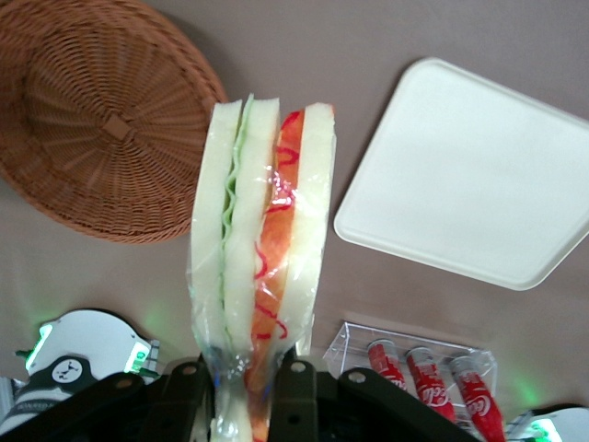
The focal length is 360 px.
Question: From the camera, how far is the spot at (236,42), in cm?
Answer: around 39.9 centimetres

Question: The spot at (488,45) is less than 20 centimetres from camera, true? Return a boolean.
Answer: false

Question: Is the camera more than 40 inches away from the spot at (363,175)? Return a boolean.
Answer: false

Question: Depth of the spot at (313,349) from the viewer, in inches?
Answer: around 27.1 inches

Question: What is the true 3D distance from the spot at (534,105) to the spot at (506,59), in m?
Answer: around 0.073 metres

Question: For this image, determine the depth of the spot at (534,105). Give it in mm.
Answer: around 441 millimetres

